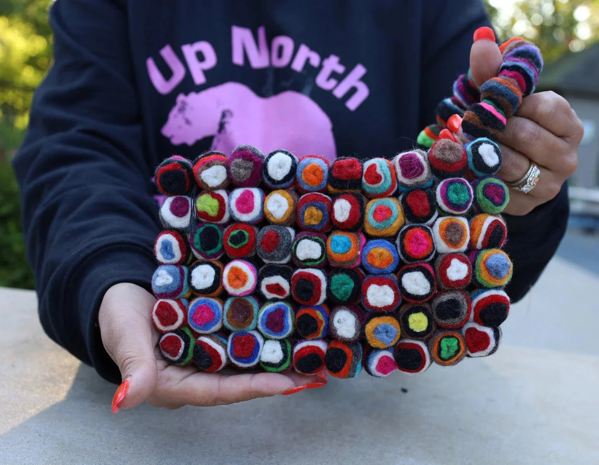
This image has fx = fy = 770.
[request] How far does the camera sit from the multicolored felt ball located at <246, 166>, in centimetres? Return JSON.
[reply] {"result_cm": 48.8}
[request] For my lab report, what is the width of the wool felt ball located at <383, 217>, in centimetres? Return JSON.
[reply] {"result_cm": 2.6}
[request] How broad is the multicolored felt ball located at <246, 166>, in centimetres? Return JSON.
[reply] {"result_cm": 2.2}
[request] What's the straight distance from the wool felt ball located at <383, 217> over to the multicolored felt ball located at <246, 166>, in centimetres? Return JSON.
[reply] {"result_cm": 9.3}
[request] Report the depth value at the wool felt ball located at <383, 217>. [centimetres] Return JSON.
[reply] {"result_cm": 48.4}
